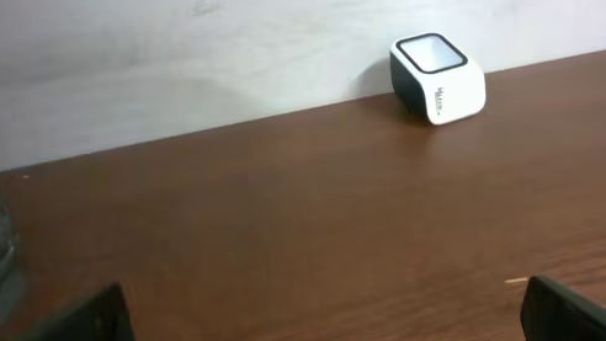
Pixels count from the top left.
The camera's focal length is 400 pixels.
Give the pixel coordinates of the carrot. No carrot in view, so I can't say.
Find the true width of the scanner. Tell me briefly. That'd be about 0.122 m.
